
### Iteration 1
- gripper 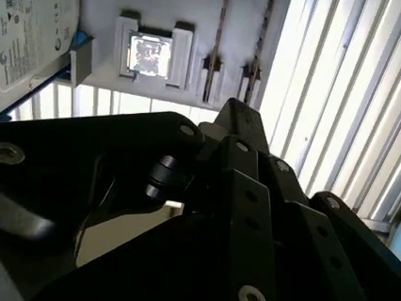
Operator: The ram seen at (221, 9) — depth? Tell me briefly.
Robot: I'd say 303mm.
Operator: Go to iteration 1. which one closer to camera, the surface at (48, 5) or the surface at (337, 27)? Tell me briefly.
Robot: The nearer one is the surface at (48, 5).

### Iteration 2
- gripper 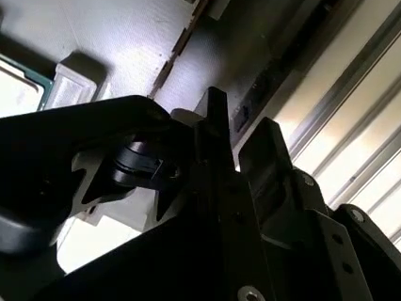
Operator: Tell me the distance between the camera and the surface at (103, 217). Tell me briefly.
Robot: Estimated at 210mm.
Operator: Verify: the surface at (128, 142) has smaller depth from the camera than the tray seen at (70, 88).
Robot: Yes.
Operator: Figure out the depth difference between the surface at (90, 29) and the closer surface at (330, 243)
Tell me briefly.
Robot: Estimated 68mm.
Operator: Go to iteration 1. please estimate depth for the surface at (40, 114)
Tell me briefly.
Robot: About 383mm.

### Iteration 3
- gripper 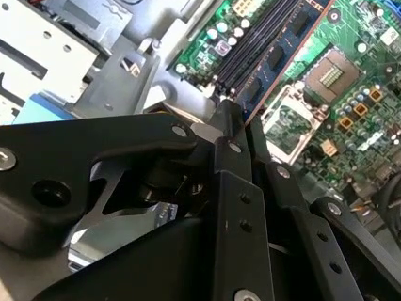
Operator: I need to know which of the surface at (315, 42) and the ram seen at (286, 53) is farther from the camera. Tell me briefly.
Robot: The surface at (315, 42) is farther.

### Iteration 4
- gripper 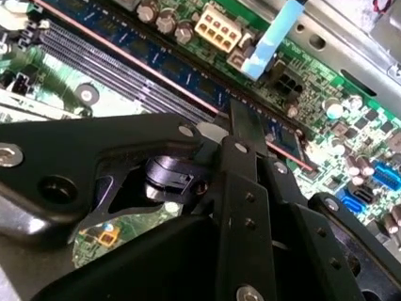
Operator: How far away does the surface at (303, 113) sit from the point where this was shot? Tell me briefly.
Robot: Maybe 190mm.
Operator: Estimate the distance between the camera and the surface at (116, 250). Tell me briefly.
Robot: 72mm.
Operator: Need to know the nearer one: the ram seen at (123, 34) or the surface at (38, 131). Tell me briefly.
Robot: the surface at (38, 131)
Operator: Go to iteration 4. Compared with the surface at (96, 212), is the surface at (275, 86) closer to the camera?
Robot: No.
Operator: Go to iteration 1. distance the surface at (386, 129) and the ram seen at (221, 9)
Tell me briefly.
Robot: I'd say 198mm.
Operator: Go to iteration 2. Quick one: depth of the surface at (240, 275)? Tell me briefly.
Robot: Close to 66mm.
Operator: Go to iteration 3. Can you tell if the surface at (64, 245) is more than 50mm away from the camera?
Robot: Yes.
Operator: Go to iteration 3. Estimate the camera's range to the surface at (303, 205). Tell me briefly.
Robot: Maybe 107mm.
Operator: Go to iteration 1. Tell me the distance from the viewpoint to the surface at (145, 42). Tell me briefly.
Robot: Estimated at 314mm.
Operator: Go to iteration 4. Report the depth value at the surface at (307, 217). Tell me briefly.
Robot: 94mm or so.
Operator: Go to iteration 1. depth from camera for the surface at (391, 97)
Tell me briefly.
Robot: 336mm, roughly.
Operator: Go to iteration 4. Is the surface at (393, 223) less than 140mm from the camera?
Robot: No.
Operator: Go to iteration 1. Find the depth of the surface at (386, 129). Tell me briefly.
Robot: I'd say 355mm.
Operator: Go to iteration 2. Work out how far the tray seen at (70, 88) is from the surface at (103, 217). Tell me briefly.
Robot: roughly 83mm
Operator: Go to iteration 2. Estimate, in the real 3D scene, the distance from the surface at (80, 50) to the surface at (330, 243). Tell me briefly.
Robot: Roughly 125mm.
